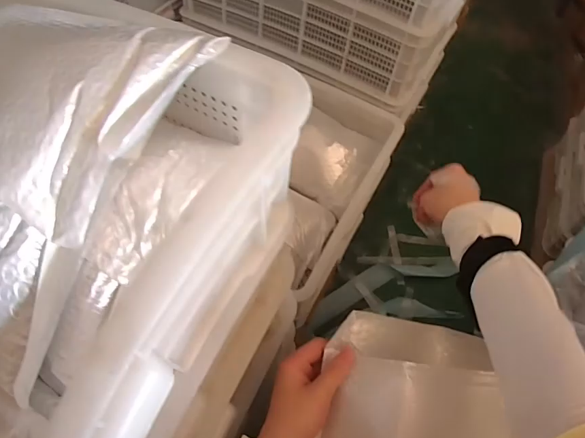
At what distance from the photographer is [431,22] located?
0.628m

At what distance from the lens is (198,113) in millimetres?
254

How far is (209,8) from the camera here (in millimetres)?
855

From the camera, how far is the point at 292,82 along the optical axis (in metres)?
0.202

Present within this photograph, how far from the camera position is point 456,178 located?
43.2 centimetres

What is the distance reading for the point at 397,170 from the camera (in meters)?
1.147

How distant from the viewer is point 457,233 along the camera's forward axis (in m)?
0.374

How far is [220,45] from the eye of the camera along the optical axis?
0.623 feet

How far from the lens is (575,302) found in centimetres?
35.8
